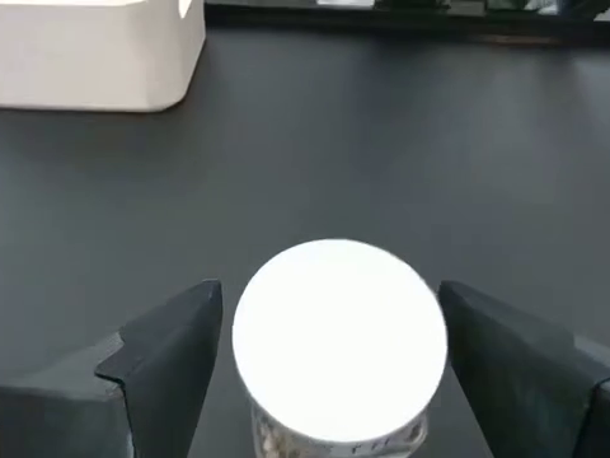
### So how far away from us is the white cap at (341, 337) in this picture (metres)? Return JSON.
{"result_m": 0.081}

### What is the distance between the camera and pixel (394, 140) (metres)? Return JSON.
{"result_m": 0.282}

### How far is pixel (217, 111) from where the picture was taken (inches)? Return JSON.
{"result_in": 11.8}

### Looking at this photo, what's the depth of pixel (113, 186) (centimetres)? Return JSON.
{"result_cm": 25.4}

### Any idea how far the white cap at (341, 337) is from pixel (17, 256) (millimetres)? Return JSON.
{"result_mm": 218}

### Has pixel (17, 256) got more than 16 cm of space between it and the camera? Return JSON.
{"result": true}

